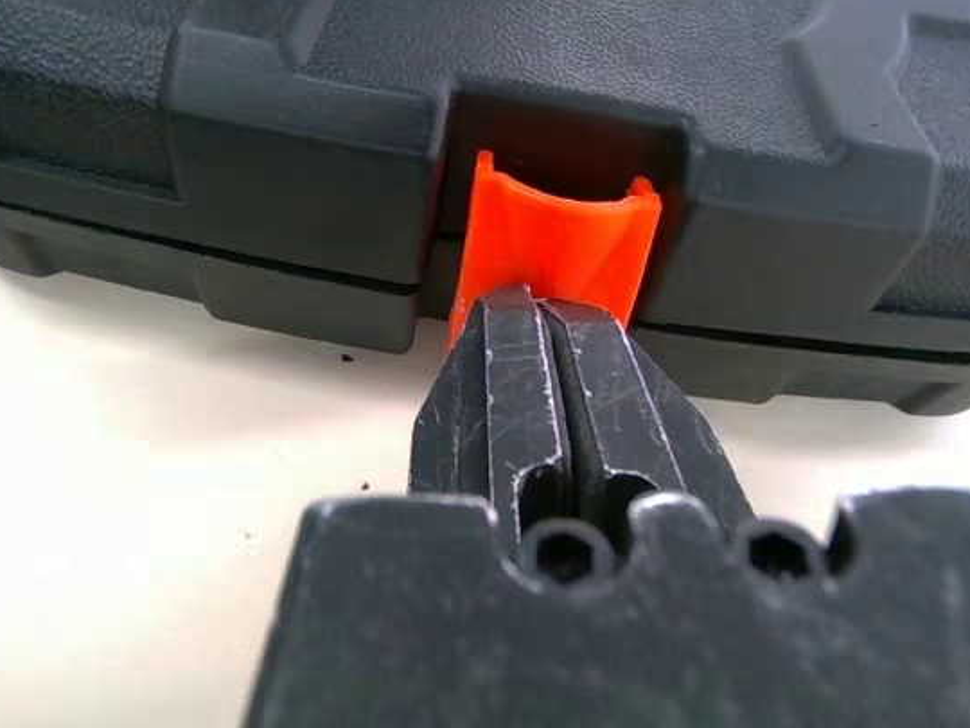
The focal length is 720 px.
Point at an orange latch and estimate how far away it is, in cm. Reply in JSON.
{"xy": [575, 250], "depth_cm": 9.8}
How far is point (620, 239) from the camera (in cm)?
9.9
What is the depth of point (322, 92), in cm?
9.6
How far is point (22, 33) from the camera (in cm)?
9.6
